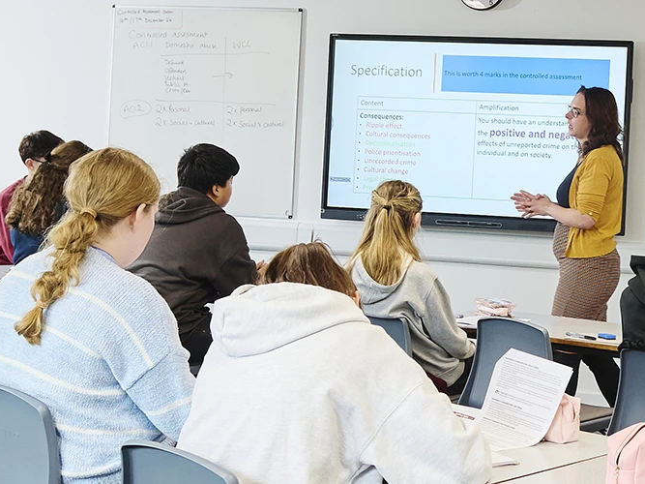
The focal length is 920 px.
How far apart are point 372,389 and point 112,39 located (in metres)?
4.91

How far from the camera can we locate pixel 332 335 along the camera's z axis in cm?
158

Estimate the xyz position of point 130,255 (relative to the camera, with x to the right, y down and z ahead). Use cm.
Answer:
(-42, 3, 203)

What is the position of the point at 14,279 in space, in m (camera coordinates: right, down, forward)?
(-0.66, 0.08, 2.00)

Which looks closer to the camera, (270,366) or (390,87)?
(270,366)

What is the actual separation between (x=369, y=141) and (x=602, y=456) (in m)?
3.69

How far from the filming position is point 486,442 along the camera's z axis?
1.64 m

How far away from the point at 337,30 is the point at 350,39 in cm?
15

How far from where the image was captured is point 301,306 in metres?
1.59

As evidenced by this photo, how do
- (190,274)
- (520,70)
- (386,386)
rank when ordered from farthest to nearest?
(520,70)
(190,274)
(386,386)

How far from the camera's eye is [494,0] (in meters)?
5.26

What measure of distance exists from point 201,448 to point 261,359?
190 millimetres

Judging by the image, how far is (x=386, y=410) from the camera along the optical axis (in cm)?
156

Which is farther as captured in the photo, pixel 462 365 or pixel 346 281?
pixel 462 365

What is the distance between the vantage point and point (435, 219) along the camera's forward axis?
5355 millimetres

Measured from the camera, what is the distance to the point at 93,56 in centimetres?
606

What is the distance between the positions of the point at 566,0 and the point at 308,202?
1926mm

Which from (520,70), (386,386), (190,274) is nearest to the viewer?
(386,386)

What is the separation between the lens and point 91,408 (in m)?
1.85

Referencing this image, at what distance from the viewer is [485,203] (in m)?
5.28

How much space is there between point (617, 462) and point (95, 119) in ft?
16.6

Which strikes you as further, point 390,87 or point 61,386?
point 390,87

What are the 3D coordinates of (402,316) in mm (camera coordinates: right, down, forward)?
(285, 263, 3241)
